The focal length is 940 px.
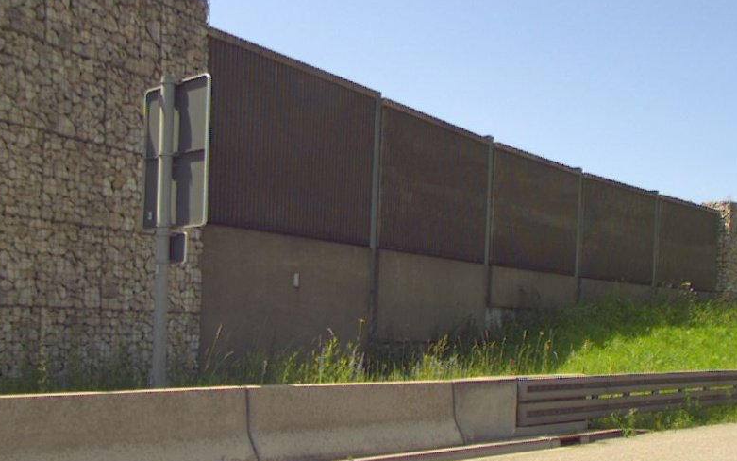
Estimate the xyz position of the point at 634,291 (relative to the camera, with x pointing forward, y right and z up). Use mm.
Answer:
(26460, 7217, -1643)

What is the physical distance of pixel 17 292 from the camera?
10467 millimetres

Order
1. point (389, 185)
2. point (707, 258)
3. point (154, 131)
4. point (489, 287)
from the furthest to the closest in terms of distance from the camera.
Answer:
1. point (707, 258)
2. point (489, 287)
3. point (389, 185)
4. point (154, 131)

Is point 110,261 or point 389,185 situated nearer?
point 110,261

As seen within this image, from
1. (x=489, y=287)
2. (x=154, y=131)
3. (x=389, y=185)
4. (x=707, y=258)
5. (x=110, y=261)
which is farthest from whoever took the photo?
(x=707, y=258)

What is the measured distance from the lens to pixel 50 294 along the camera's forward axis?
10882 millimetres

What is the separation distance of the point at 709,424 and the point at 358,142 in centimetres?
765

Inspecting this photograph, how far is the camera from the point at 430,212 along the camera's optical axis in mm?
19684

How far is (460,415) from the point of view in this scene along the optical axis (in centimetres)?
1236

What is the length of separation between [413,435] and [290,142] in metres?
5.96

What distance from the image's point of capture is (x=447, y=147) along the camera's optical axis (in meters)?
20.4

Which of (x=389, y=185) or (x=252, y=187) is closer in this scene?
(x=252, y=187)

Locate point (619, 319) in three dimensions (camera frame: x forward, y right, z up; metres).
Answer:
(24.79, 6.39, -2.25)

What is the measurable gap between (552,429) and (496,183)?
932cm

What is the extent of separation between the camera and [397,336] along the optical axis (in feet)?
59.8

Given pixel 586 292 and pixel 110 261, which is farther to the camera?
pixel 586 292

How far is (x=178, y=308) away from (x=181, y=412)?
12.7 ft

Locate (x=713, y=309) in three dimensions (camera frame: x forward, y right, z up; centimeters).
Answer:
(2930, 1031, -235)

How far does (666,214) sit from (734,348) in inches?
196

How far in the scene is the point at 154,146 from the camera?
1097 centimetres

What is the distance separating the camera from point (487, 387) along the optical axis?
12.9 meters

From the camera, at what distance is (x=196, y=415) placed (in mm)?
9344

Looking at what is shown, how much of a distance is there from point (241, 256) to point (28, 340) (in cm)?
459
